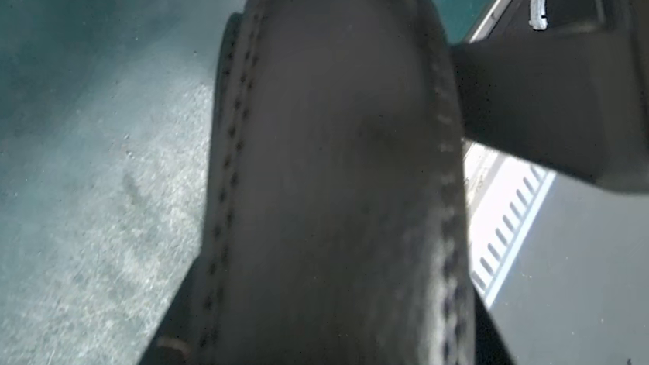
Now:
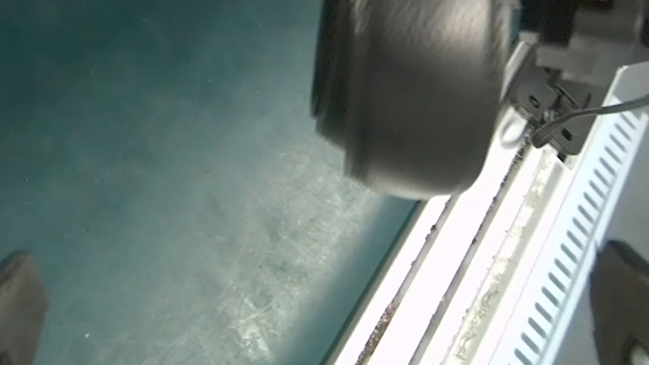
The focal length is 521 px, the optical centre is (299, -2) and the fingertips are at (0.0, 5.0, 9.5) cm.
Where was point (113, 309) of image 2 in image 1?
out of view
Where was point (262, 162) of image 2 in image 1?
[193, 140]
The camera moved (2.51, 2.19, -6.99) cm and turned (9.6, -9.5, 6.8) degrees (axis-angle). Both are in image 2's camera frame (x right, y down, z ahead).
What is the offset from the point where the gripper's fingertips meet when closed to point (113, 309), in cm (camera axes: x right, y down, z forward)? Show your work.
Same point in image 1: out of view, so can't triangulate
Depth ≈ 29.1 cm
Right of the camera ≈ -10.4 cm
Down from the camera ≈ 16.3 cm
Offset = (right, down, depth) - fingertips = (-10.4, 16.3, 29.1) - (0.0, 5.0, 9.5) = (-10.4, 11.3, 19.6) cm
Between the fingers? no
